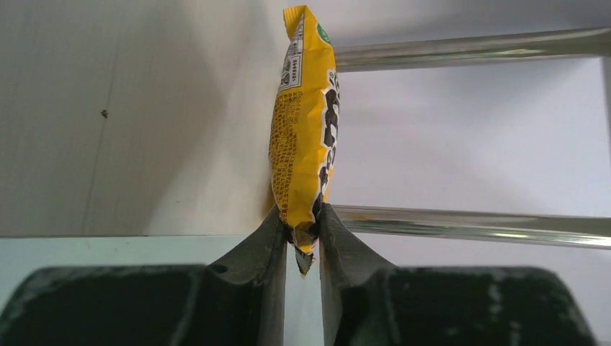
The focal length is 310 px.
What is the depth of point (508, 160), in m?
0.393
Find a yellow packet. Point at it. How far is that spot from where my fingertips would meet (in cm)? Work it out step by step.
Where the fingertips would meet: at (303, 211), depth ≈ 14.9 cm
Yellow packet: at (306, 108), depth ≈ 13.3 cm
Ahead = object depth - fingertip depth = 13.3 - 14.9 = -1.6 cm
Right of the fingertips ≈ 0.1 cm
Down from the fingertips ≈ -4.6 cm
Total distance = √(ahead² + right² + down²) = √((-1.6)² + 0.1² + (-4.6)²) = 4.9 cm
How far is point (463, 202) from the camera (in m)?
0.463
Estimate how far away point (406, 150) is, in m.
0.414
